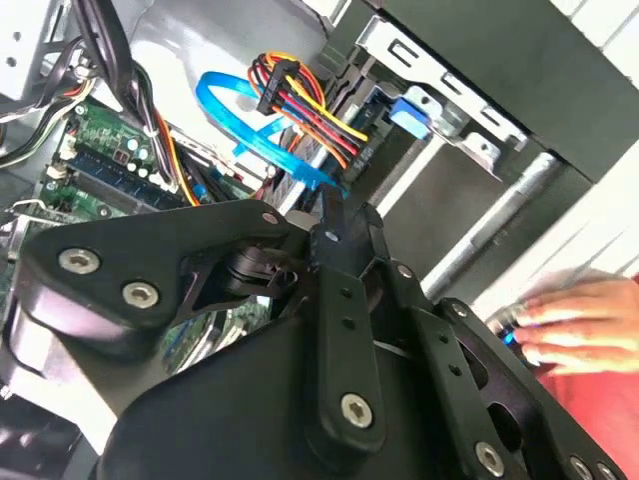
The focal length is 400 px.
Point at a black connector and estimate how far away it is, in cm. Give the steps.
Location: (285, 67)
Endpoints: (265, 114), (290, 60)
Size in pixels = sqrt((290 - 265)^2 + (114 - 60)^2) = 60 px
Real size ≈ 2.5 cm
Distance from the camera = focal length * real size / size in pixels = 400 * 2.5 / 60 = 16.7 cm
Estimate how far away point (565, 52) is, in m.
0.146
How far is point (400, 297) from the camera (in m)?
0.110
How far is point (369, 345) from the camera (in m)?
0.078
